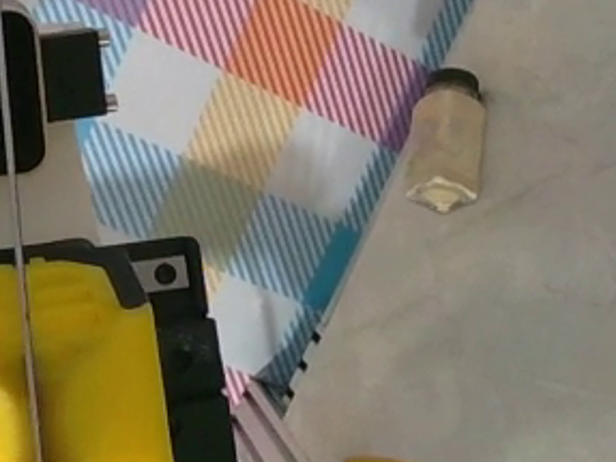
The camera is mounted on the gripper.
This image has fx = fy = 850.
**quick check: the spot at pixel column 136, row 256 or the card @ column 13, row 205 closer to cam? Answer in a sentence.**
For the spot at pixel column 136, row 256 versus the card @ column 13, row 205, closer to the camera is the card @ column 13, row 205.

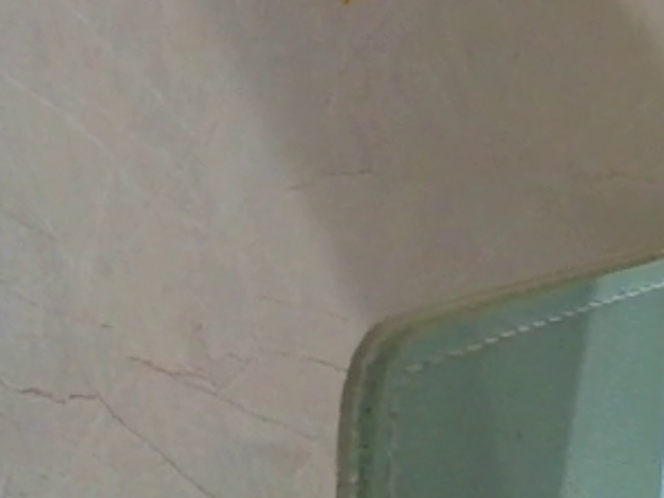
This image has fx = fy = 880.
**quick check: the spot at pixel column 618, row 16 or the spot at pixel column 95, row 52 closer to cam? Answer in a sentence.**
For the spot at pixel column 618, row 16 versus the spot at pixel column 95, row 52, closer to the camera is the spot at pixel column 618, row 16.

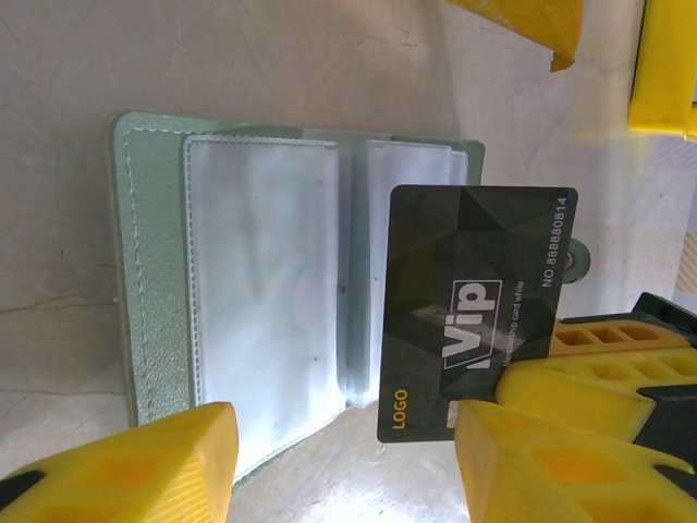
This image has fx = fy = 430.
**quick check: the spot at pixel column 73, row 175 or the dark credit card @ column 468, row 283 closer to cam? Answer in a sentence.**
For the spot at pixel column 73, row 175 versus the dark credit card @ column 468, row 283, closer to the camera is the spot at pixel column 73, row 175.

